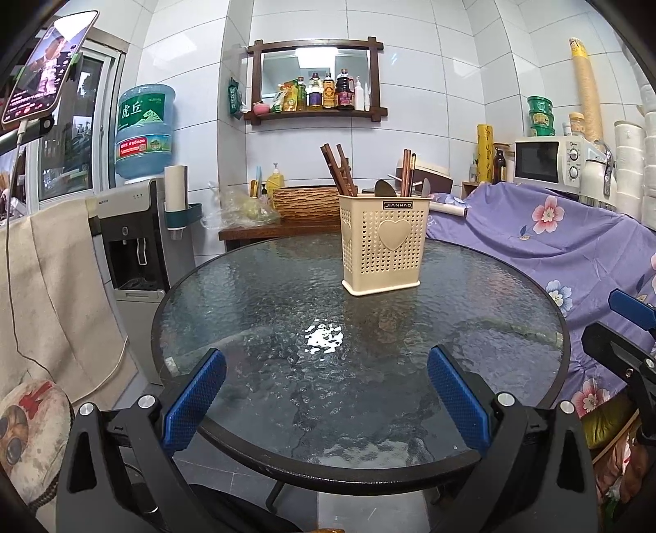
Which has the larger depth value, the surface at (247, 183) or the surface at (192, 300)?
the surface at (247, 183)
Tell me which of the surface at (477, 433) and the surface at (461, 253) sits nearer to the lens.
the surface at (477, 433)
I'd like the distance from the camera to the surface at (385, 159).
1294mm
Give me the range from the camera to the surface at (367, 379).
234mm
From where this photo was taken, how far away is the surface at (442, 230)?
932mm
